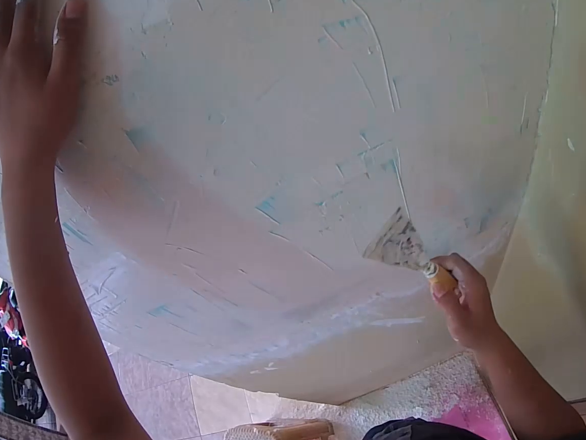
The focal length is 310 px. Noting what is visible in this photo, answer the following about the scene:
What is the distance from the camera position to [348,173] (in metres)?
0.289

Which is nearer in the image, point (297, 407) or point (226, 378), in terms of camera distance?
point (226, 378)

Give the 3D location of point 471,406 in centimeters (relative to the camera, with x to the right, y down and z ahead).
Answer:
(77.4, 87.0, 106.1)

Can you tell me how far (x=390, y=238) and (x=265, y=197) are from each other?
0.123 metres

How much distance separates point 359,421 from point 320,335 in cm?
102.4

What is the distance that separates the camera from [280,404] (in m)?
1.422

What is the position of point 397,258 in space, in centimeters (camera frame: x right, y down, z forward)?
(10.1, 3.8, 29.0)

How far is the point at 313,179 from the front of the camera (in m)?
0.286

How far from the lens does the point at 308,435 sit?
1.079 meters

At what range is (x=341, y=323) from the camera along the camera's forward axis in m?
0.536

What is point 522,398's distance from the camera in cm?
25.9

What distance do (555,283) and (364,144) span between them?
40.4 centimetres

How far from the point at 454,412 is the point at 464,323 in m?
1.209

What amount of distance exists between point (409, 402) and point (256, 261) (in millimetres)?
1289

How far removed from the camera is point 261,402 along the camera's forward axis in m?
1.470

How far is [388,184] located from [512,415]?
34.8 centimetres

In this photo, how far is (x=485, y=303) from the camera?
11.91 inches

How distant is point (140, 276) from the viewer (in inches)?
12.76

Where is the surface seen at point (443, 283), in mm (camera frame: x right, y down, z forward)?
(164, 70, 309)
